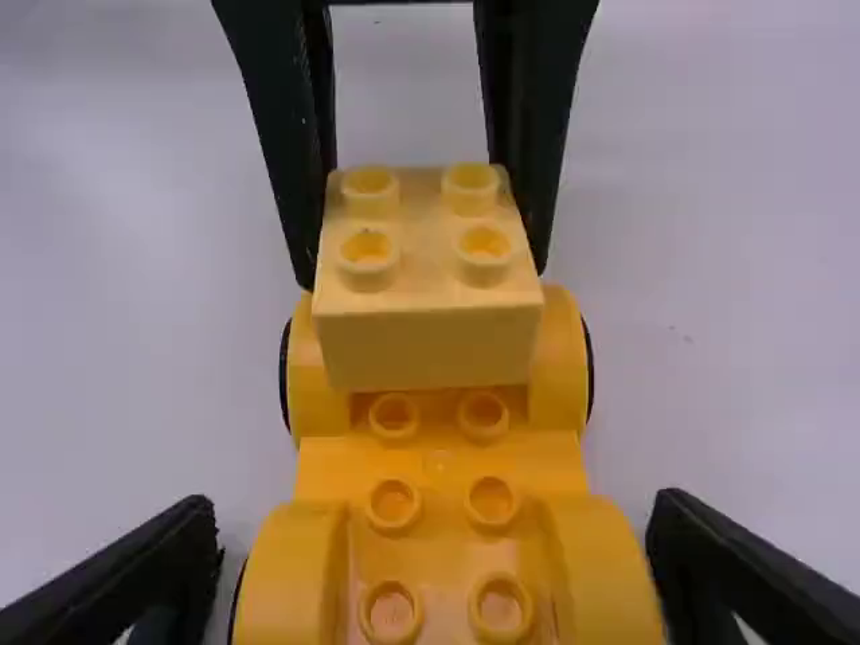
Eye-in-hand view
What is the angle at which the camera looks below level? Approximately 49°.
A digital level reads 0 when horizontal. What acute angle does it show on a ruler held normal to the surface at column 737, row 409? Approximately 90°.
